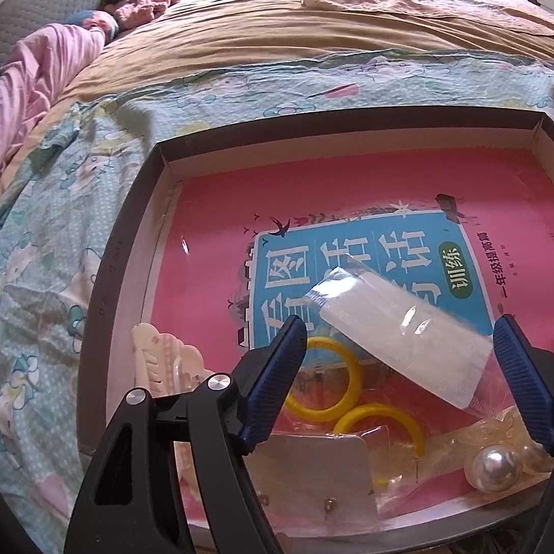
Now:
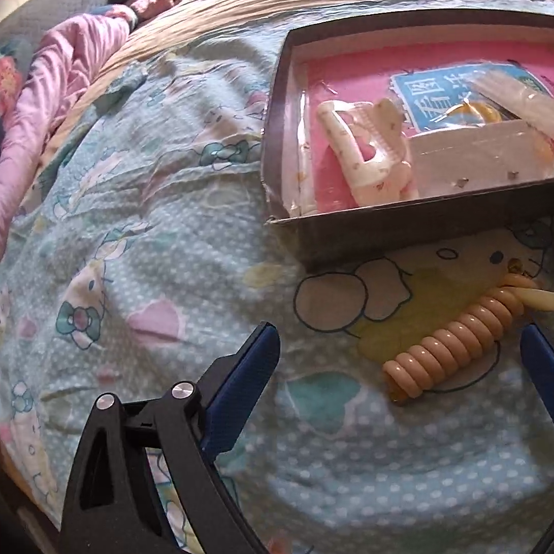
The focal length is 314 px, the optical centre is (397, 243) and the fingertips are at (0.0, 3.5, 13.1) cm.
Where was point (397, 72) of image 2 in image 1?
[268, 226]
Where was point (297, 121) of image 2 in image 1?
[139, 304]
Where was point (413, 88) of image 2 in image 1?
[272, 270]
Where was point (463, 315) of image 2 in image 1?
out of view
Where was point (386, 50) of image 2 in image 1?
[286, 166]
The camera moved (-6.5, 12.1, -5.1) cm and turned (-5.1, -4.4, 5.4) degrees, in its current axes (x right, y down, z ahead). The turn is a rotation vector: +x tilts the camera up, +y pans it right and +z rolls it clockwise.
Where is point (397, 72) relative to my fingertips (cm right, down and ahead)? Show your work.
In image 1: (268, 226)
Lens distortion: too large to triangulate
Depth ≈ 23.0 cm
Right of the camera ≈ 0.0 cm
Down from the camera ≈ -14.0 cm
From the fingertips = (right, down, depth) - fingertips = (0.0, -14.0, 23.0) - (0.0, 3.5, 13.1) = (0.0, -17.5, 9.9) cm
Would closing now pinch that exact spot? no
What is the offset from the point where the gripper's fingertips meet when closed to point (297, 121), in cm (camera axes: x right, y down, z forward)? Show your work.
In image 1: (139, 304)
Lens distortion: too large to triangulate
Depth ≈ 19.7 cm
Right of the camera ≈ -6.9 cm
Down from the camera ≈ -8.4 cm
From the fingertips = (right, down, depth) - fingertips = (-6.9, -8.4, 19.7) - (0.0, 3.5, 13.1) = (-6.9, -11.9, 6.6) cm
Would closing now pinch that exact spot? no
